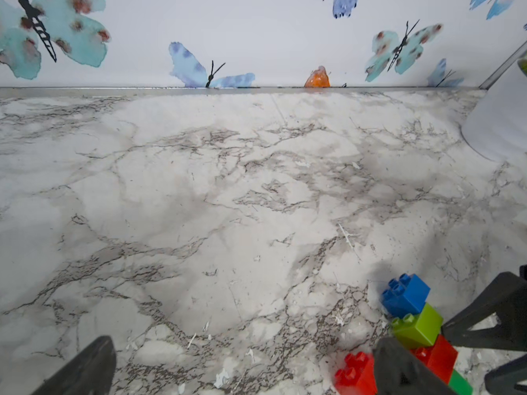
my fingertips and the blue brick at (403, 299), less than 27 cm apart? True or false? True
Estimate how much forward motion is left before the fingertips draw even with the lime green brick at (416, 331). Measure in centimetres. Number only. 9
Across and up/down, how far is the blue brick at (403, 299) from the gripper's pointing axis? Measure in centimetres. 15 to the right and 10 down
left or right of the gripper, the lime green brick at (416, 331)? right
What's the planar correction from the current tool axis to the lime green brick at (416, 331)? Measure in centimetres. 15 to the right and 11 down
